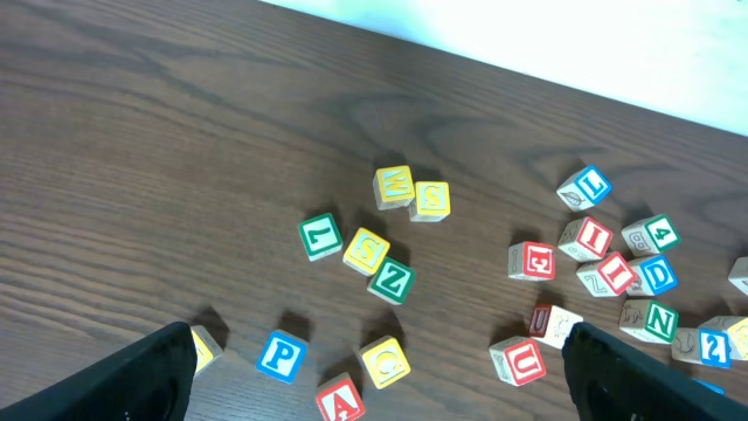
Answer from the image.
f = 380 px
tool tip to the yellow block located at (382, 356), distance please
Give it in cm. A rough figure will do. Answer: roughly 22cm
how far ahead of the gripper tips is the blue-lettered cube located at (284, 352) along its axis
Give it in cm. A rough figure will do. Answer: Still 14cm.
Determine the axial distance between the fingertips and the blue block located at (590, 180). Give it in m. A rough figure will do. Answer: Roughly 0.27m ahead of the tips.
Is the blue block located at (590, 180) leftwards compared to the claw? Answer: no
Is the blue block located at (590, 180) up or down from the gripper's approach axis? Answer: It's down in the gripper's frame.
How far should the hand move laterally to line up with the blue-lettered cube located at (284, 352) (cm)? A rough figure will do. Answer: Looks like 7cm left.
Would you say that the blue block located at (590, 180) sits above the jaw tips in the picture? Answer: Yes.
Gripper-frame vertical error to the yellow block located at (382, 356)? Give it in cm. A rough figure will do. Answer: The gripper should go 16cm down.
